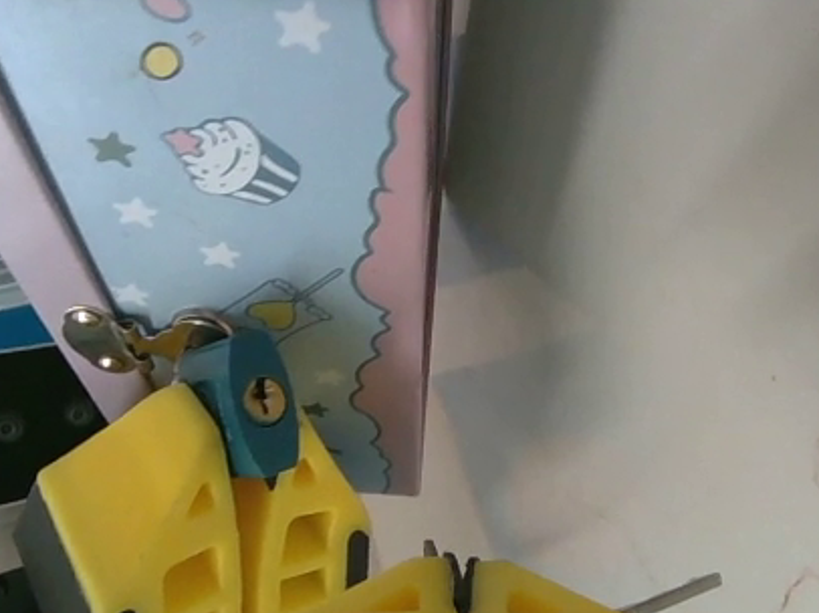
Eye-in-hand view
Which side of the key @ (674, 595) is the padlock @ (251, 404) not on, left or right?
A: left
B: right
B: right
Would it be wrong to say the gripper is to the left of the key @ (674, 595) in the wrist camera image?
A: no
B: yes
A: no
